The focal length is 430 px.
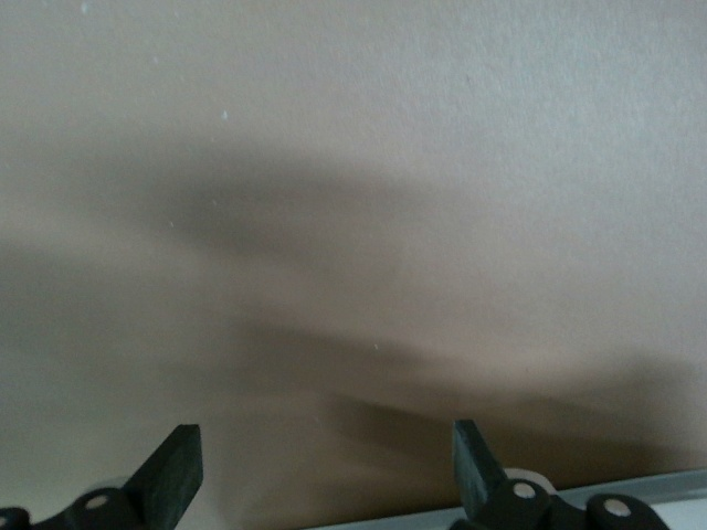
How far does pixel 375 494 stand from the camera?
0.219m

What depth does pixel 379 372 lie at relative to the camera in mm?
197

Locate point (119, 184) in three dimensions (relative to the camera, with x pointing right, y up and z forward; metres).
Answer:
(-0.100, 0.036, 0.180)

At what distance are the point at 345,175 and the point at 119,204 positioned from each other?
9.8 centimetres

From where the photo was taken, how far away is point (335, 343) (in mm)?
194

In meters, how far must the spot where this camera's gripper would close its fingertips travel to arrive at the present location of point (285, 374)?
0.046

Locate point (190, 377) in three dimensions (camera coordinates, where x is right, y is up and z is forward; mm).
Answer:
(-80, -52, 206)

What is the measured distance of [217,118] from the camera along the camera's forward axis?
0.168 m

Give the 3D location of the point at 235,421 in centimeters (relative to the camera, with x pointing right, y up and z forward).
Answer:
(-6.0, -7.5, 21.2)

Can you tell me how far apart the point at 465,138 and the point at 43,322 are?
0.210 meters

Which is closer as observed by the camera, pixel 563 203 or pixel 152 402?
pixel 563 203

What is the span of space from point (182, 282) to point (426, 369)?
117mm

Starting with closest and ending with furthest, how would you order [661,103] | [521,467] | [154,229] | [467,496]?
[467,496], [661,103], [154,229], [521,467]

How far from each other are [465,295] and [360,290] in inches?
1.76

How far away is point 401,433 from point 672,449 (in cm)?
12.5

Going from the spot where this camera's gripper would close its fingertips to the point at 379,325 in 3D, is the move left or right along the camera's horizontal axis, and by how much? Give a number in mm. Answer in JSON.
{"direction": "right", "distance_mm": 20}

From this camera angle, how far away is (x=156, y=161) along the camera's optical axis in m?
0.176

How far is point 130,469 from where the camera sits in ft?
0.745

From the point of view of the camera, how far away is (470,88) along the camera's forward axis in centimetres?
15.8

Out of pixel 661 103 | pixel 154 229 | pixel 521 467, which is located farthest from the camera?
pixel 521 467

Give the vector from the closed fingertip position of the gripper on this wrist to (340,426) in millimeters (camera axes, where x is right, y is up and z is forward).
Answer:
(2, -14, 44)

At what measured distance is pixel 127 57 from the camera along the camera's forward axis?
0.539 ft

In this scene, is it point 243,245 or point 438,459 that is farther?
point 438,459

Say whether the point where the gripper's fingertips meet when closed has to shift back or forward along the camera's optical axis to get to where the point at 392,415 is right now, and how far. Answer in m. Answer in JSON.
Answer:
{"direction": "forward", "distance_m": 0.039}

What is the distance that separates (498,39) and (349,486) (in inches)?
8.35

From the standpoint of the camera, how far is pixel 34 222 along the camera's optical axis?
0.188 meters

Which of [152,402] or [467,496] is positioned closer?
[467,496]
